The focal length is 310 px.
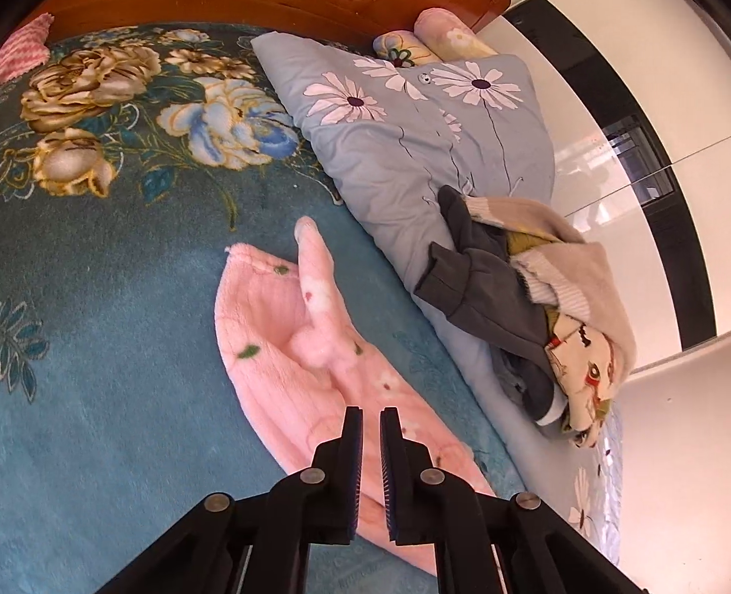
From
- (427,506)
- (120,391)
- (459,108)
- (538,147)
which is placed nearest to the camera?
(427,506)

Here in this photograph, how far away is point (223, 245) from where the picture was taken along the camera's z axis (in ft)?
0.878

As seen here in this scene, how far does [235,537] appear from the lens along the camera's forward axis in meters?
0.054

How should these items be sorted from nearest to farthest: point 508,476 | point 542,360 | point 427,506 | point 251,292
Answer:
point 427,506, point 251,292, point 542,360, point 508,476

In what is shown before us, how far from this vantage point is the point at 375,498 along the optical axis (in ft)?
0.771

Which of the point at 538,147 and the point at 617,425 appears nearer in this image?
the point at 538,147

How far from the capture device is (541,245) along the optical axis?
0.453m

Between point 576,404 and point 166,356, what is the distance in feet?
1.545

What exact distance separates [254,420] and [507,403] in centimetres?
35.2

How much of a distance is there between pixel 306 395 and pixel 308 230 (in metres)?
0.140

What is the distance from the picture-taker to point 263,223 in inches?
12.14

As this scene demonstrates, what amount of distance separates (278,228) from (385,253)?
14.2 cm

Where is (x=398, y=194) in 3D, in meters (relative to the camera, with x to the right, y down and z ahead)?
(0.042, -0.132, 0.383)

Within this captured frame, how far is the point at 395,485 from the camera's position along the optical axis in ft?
0.239

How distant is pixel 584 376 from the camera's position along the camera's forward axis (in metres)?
0.337

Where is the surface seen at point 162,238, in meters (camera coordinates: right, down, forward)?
(-0.177, -0.057, 0.229)

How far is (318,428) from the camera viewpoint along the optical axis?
0.223 metres

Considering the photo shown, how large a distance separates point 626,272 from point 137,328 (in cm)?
188.6

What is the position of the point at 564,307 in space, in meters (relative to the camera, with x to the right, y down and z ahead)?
(0.283, 0.007, 0.379)

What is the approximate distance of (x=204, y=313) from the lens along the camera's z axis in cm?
23.2

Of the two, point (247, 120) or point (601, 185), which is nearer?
point (247, 120)

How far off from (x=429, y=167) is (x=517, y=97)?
1.632ft

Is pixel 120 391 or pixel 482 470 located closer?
pixel 120 391
